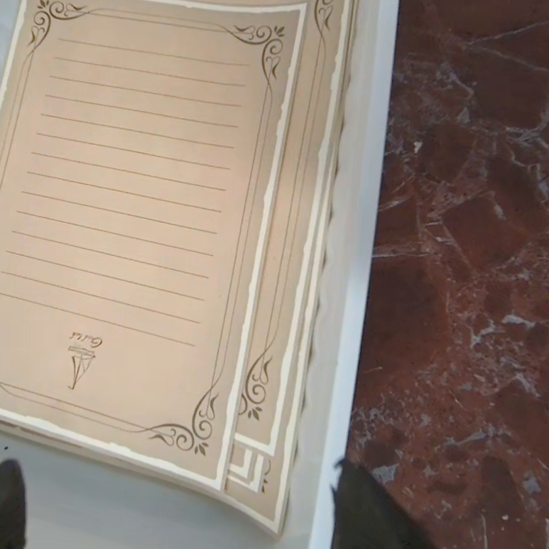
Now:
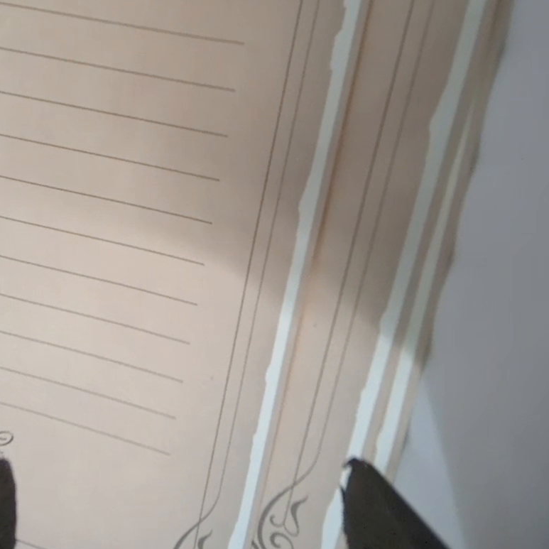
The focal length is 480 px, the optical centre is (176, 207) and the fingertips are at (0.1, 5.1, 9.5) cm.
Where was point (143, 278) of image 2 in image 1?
[184, 242]
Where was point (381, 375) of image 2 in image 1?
[305, 277]
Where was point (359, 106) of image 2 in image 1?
[289, 151]
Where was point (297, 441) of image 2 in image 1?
[266, 324]
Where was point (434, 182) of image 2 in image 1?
[321, 180]
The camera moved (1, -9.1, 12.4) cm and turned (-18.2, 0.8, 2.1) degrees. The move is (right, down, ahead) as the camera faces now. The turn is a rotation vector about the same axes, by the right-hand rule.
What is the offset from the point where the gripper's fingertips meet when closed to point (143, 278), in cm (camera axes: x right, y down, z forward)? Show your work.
In image 1: (184, 242)
Lens distortion: small
With the camera's turn undone = (184, 242) rotated by (18.2, -0.8, -2.1) degrees = (176, 87)
Disparity in y = 87 - 278 = -191 px
Pixels from centre = 87 - 207 = -120 px
Depth = (focal length × move down - pixels from centre × move ahead) / disparity = (480 × (-9.1) - (-120) × 12.4) / (-191) = (-4368 - (-1488)) / (-191) = -2880 / (-191) = 15.1 cm
Right of the camera = (x - centre x) × depth / focal length = (143 - 176) × 15.1 / 480 = -1.0 cm
Down from the camera = (y - centre y) × depth / focal length = (278 - 207) × 15.1 / 480 = 2.2 cm
From the fingertips = (right, down, depth) - fingertips = (-1.0, 2.2, 15.1) - (0.1, 5.1, 9.5) = (-1.1, -2.9, 5.6) cm
Between the fingers? no
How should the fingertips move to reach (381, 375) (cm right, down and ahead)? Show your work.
In image 1: (305, 277)
Lens distortion: small
With the camera's turn undone = (305, 277) rotated by (18.2, -0.8, -2.1) degrees = (298, 119)
Disparity in y = 119 - 375 = -256 px
Pixels from centre = 119 - 207 = -88 px
Depth = (focal length × move down - pixels from centre × move ahead) / disparity = (480 × (-9.1) - (-88) × 12.4) / (-256) = (-4368 - (-1091.2)) / (-256) = -3276.8 / (-256) = 12.8 cm
Right of the camera ≈ 5.5 cm
Down from the camera ≈ 4.2 cm
From the fingertips = (right, down, depth) - fingertips = (5.5, 4.2, 12.8) - (0.1, 5.1, 9.5) = (5.4, -0.9, 3.3) cm
Between the fingers? no
